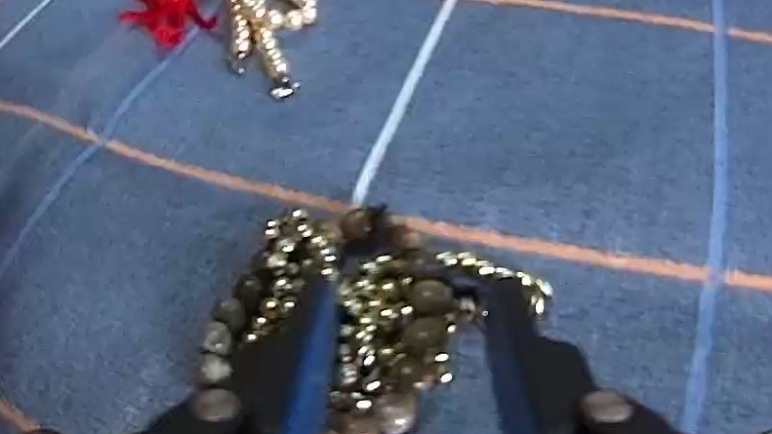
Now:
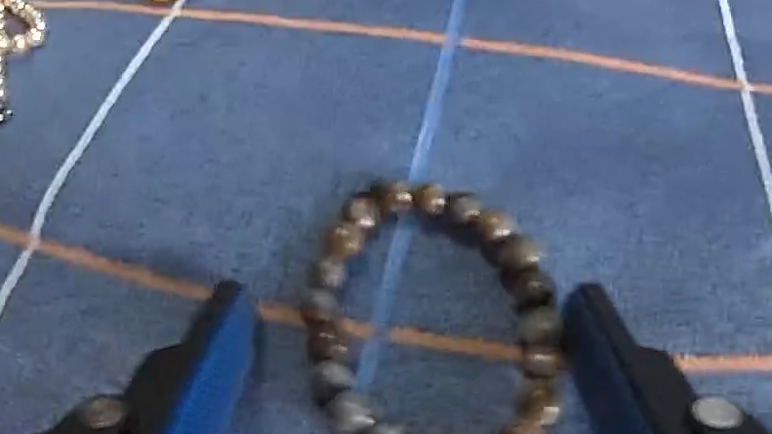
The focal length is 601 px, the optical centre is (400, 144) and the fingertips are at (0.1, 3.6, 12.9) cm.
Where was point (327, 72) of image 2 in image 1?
[622, 53]
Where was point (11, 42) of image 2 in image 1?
[285, 18]
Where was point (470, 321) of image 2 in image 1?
out of view
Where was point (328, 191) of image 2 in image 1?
[651, 155]
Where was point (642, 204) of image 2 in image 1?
out of view
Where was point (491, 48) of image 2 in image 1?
[752, 37]
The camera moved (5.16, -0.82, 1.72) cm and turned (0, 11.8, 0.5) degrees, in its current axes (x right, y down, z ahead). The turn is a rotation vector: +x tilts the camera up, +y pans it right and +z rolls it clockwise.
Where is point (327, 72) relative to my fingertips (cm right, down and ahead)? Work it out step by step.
Same point in image 1: (622, 53)
Lens distortion: too large to triangulate
Estimated depth: about 16.6 cm
Right of the camera = (x - centre x) * depth / focal length = (327 - 400) * 16.6 / 601 = -2.0 cm
Down from the camera = (y - centre y) * depth / focal length = (72 - 144) * 16.6 / 601 = -2.0 cm
Offset = (right, down, depth) - fingertips = (-2.0, -2.0, 16.6) - (0.1, 3.6, 12.9) = (-2.1, -5.6, 3.7) cm
Between the fingers? no
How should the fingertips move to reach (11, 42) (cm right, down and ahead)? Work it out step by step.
Same point in image 1: (285, 18)
Lens distortion: too large to triangulate
Estimated depth: about 16.9 cm
Right of the camera: about -13.1 cm
Down from the camera: about -3.5 cm
Offset = (right, down, depth) - fingertips = (-13.1, -3.5, 16.9) - (0.1, 3.6, 12.9) = (-13.2, -7.1, 4.0) cm
Between the fingers? no
